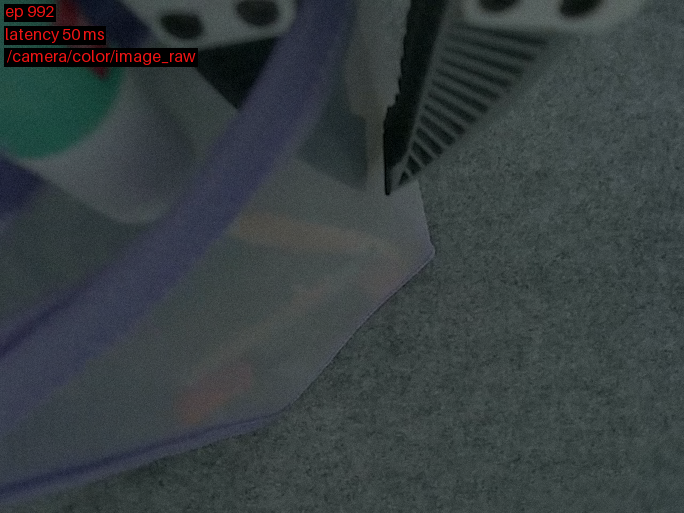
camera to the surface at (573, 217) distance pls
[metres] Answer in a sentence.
The camera's distance to the surface at (573, 217) comes out to 0.272 meters.
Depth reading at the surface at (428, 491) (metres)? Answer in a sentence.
In camera coordinates, the surface at (428, 491) has a depth of 0.273 meters.
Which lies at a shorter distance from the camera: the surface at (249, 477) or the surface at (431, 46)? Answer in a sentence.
Comparing how far the surface at (249, 477) and the surface at (431, 46) are from the camera, the nearer is the surface at (431, 46).
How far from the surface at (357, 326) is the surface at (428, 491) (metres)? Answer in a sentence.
The actual distance between the surface at (428, 491) and the surface at (357, 326) is close to 0.102 meters.
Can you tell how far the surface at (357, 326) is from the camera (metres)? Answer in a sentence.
Relative to the camera, the surface at (357, 326) sits at a depth of 0.266 meters.
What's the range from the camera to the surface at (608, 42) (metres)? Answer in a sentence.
The z-distance from the camera to the surface at (608, 42) is 0.269 meters.
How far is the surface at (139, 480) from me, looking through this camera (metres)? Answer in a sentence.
From where the picture was taken, the surface at (139, 480) is about 0.264 meters away.
